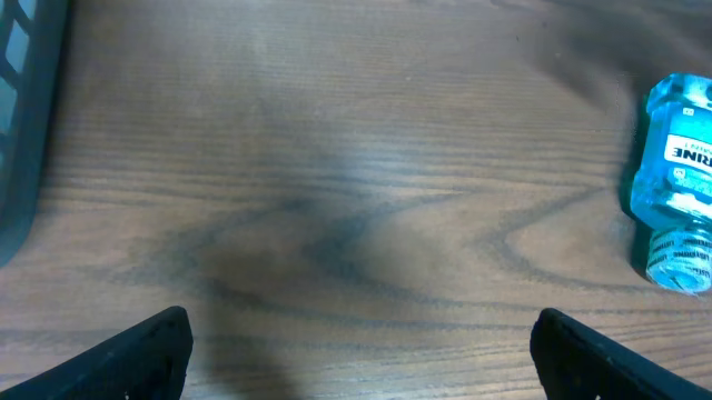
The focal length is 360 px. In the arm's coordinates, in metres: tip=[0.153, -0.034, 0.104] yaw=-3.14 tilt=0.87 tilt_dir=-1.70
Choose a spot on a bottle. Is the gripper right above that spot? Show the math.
Bottle: pixel (679, 177)
Spot straight below the gripper: (324, 340)
Error right in the image ≈ 0.228 m
Error up in the image ≈ 0.104 m
Image right, in the arm's axes = (cos(yaw), sin(yaw)) = (cos(-3.14), sin(-3.14)) = (-1.000, -0.002)
Image up, in the arm's axes = (-sin(yaw), cos(yaw)) = (0.002, -1.000)
Move = error right × image right + error up × image up = 0.228 × (-1.000, -0.002) + 0.104 × (0.002, -1.000) = (-0.228, -0.104) m
Goal = tip + move = (0.153, -0.034) + (-0.228, -0.104) = (-0.075, -0.138) m
Distance to move = √((-0.228)² + (-0.104)²) = 0.251 m
Lined up (within 0.02 m)? 0.251 ≥ 0.02, so no
